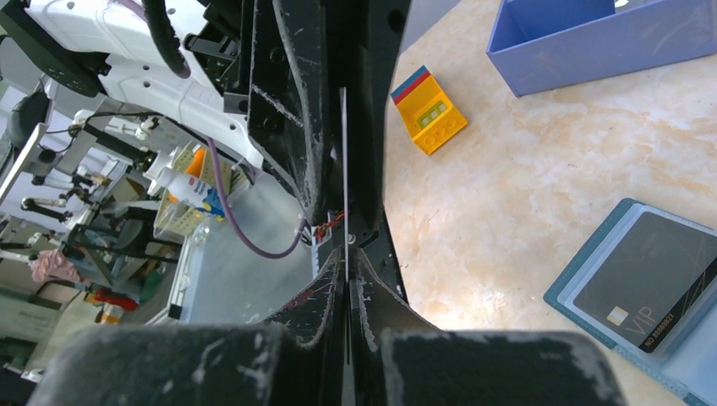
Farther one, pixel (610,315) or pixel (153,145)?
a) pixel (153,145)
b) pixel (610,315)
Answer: a
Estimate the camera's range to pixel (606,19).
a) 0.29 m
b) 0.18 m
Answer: a
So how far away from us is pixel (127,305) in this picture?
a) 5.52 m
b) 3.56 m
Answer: b
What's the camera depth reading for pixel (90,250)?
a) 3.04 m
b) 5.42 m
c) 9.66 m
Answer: a
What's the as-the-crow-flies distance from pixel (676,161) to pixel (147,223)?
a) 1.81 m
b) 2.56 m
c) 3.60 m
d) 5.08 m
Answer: b
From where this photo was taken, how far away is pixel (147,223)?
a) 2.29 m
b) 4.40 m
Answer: a
